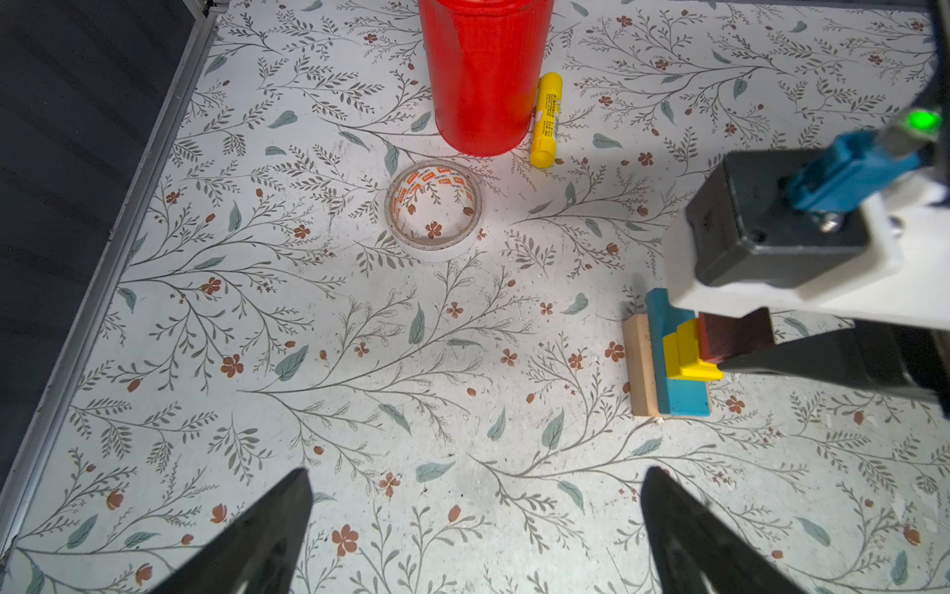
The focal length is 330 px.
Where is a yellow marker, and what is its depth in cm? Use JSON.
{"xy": [546, 121], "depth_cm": 33.7}
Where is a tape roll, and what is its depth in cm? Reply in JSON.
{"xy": [435, 209], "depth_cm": 33.5}
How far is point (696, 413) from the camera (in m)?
0.238
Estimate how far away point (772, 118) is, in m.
0.374
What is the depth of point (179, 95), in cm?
40.1
